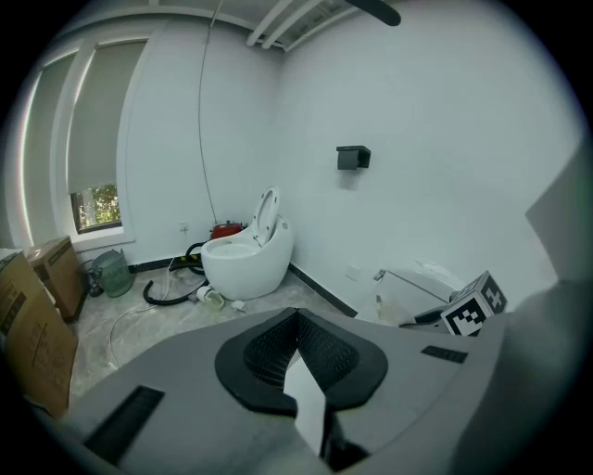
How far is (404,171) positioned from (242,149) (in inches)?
58.43

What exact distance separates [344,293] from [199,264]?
1.364 meters

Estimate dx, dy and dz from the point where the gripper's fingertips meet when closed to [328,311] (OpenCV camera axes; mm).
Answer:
(250, 537, 897)

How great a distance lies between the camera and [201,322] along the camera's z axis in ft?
2.443

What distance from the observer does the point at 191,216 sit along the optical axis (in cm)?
125.0

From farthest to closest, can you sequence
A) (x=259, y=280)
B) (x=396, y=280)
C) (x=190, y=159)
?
(x=190, y=159) > (x=259, y=280) > (x=396, y=280)

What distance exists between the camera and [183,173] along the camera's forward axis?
1.075 m

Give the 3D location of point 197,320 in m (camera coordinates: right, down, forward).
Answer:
(-0.664, 0.574, 0.750)

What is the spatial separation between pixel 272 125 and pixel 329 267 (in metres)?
1.678

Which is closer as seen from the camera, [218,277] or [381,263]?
[381,263]

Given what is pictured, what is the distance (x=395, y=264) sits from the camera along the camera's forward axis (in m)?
0.684

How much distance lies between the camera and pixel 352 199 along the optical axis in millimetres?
840

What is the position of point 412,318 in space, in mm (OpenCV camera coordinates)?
(255, 180, 225)

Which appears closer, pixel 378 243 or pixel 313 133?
pixel 378 243

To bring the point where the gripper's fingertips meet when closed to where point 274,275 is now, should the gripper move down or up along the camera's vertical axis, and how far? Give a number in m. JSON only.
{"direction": "down", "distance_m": 0.239}

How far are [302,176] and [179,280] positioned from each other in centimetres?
148.3

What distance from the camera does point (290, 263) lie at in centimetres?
145.6

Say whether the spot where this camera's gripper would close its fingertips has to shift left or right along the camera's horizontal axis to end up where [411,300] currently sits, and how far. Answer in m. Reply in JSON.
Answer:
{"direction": "right", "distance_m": 0.384}

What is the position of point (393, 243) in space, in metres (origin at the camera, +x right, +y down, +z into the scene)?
(0.540, 0.041, 0.682)

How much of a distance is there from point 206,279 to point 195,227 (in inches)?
22.64

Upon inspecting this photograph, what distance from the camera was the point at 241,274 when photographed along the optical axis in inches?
33.91

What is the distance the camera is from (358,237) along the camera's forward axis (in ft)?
2.780

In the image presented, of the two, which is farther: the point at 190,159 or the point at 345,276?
the point at 190,159

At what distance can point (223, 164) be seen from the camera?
4.165 feet

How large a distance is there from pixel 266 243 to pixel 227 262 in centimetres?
27.4

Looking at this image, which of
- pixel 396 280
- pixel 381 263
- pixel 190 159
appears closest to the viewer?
pixel 396 280

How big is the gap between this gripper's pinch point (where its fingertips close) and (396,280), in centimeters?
47.4
